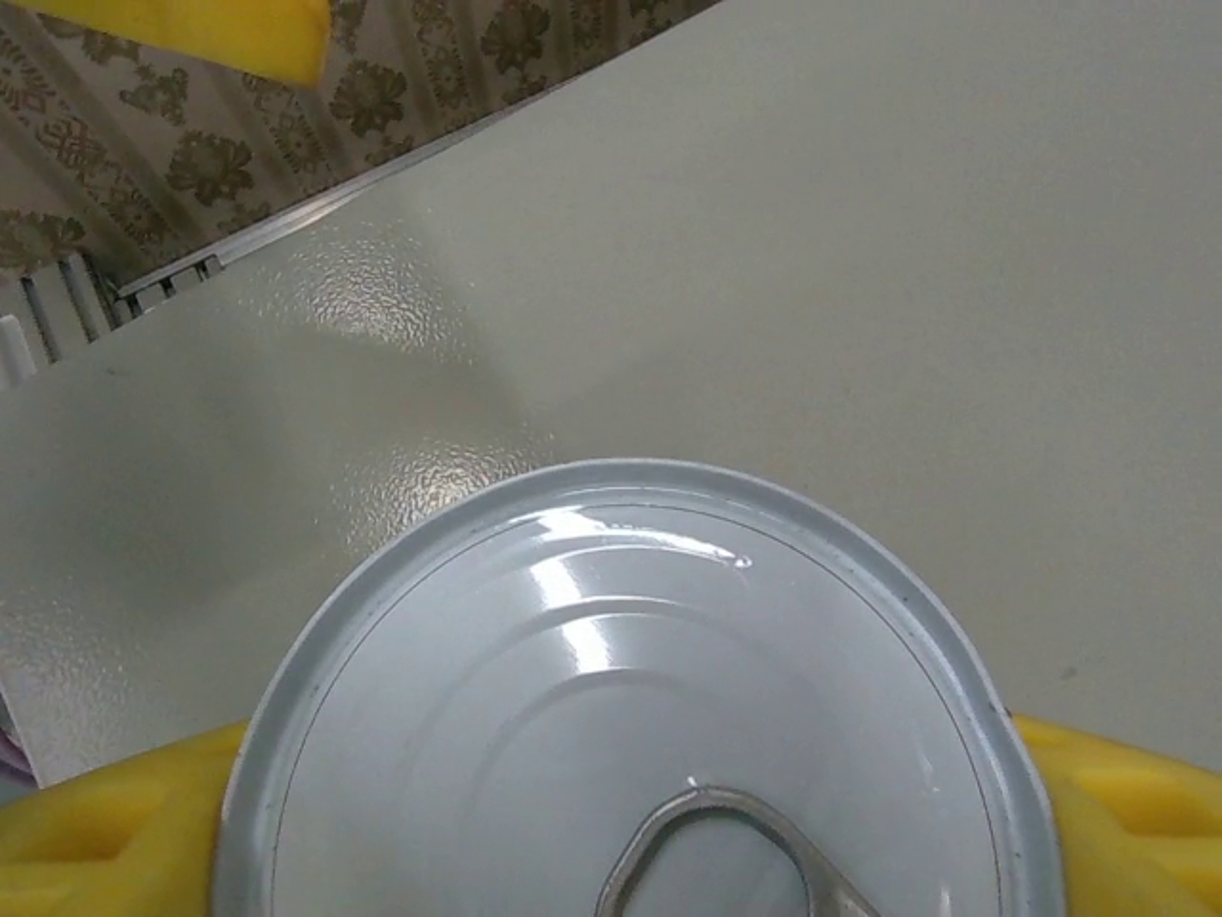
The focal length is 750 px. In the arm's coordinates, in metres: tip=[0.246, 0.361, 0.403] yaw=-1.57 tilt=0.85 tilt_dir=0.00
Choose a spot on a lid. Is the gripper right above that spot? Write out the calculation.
Lid: pixel (608, 650)
Going straight down, the gripper lands at: (626, 742)
Gap right in the image ≈ -0.002 m
Gap up in the image ≈ 0.007 m
Image right, in the arm's axes = (cos(yaw), sin(yaw)) = (cos(-1.57), sin(-1.57)) = (0.001, -1.000)
Image up, in the arm's axes = (-sin(yaw), cos(yaw)) = (1.000, 0.001)
Move = gap right × image right + gap up × image up = -0.002 × (0.001, -1.000) + 0.007 × (1.000, 0.001) = (0.007, 0.002) m
Goal = tip + move = (0.246, 0.361) + (0.007, 0.002) = (0.253, 0.363) m
Distance to move = √(0.007² + 0.002²) = 0.007 m
Lined up (within 0.02 m)? 0.007 < 0.02, so yes
